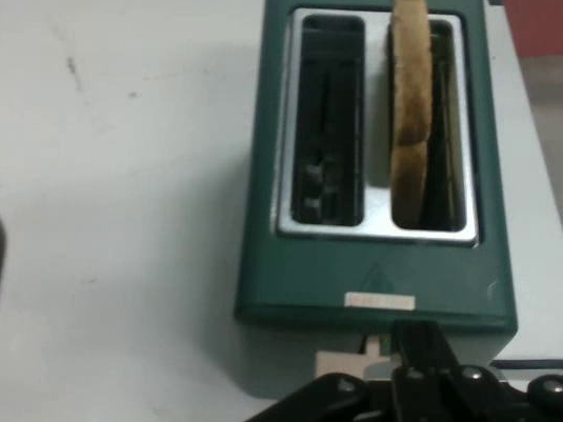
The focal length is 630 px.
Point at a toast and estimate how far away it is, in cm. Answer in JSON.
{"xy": [410, 104], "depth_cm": 27.6}
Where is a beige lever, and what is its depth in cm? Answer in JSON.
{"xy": [342, 362], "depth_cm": 28.3}
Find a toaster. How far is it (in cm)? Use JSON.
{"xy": [379, 273], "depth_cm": 28.8}
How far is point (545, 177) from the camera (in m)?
0.511
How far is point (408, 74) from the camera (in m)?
0.275
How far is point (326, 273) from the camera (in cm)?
28.7
